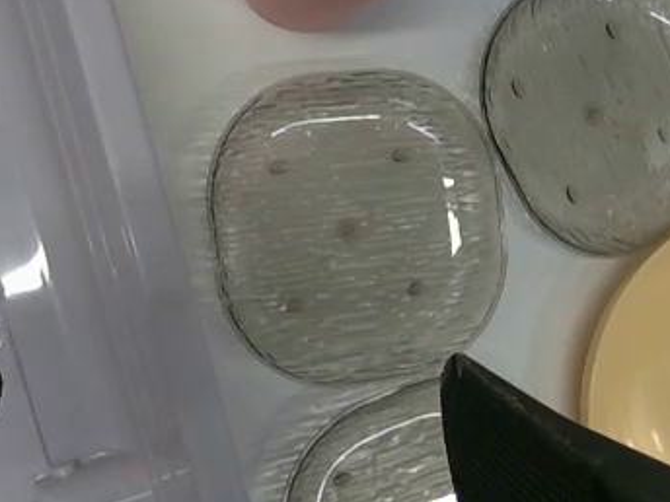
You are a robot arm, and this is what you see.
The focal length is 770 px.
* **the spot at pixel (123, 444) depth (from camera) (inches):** 13.0
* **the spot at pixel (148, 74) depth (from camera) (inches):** 13.4
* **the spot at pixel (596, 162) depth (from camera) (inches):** 16.5
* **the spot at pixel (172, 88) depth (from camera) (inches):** 13.6
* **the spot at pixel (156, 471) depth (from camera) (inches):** 13.1
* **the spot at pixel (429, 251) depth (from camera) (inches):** 15.2
